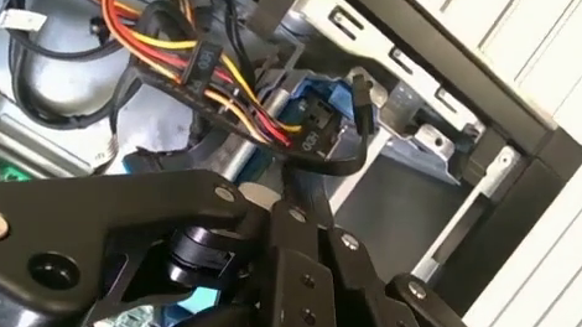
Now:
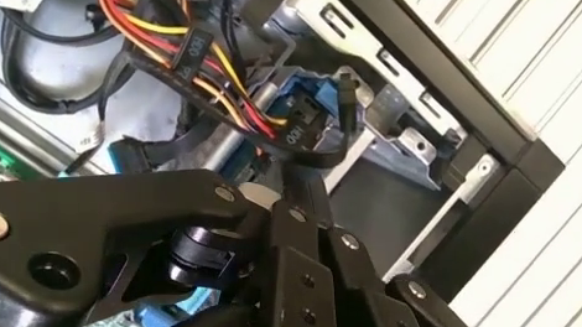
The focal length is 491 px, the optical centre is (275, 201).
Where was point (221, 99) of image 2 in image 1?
[230, 107]
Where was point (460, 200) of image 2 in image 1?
[481, 194]
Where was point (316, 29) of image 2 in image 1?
[325, 32]
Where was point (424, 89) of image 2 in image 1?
[439, 85]
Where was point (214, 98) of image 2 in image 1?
[224, 107]
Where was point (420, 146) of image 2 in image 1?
[437, 142]
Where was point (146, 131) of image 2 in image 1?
[158, 141]
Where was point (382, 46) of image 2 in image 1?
[393, 45]
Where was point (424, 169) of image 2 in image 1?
[442, 165]
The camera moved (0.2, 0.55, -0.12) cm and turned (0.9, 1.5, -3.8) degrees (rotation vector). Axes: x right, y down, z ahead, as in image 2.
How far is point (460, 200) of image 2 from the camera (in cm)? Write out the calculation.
Same point in image 1: (481, 194)
Lens distortion: small
With the camera's turn undone = (481, 194) rotated by (-0.9, -1.5, 3.8) degrees = (466, 215)
Shift in y = 215 - 200 = 15 px
Pixels from centre = 215 - 201 = 14 px
Depth = (focal length * move down - pixels from centre * move ahead) / shift = (491 * 0.55 - 14 * (-0.12)) / 15 = (270.05 - (-1.68)) / 15 = 271.73 / 15 = 18.1 cm
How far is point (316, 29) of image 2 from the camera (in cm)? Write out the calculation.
Same point in image 1: (325, 32)
Lens distortion: small
With the camera's turn undone = (325, 32) rotated by (-0.9, -1.5, 3.8) degrees = (323, 44)
Shift in y = 44 - 29 = 15 px
Pixels from centre = 44 - 201 = -157 px
Depth = (focal length * move down - pixels from centre * move ahead) / shift = (491 * 0.55 - (-157) * (-0.12)) / 15 = (270.05 - 18.84) / 15 = 251.21 / 15 = 16.7 cm
